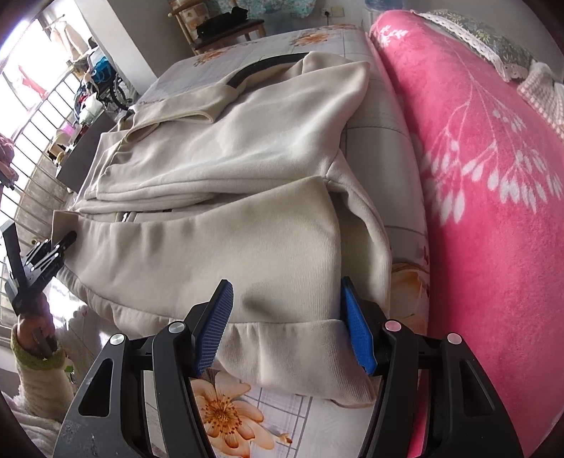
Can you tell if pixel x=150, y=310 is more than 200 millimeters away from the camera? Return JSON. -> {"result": false}
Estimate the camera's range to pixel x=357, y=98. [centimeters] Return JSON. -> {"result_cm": 17.1}
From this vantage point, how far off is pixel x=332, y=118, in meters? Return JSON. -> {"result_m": 0.150}
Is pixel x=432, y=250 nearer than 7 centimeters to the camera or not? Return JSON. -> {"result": false}
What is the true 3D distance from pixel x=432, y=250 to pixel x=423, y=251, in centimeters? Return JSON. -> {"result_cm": 2.5}
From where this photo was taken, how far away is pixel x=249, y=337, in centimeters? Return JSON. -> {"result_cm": 11.6}
